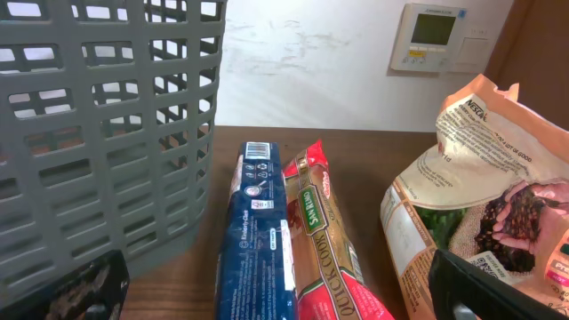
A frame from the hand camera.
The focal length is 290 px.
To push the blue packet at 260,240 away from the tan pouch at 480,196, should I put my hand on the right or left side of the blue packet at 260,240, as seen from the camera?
Right
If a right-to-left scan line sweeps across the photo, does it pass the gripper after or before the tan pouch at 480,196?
After
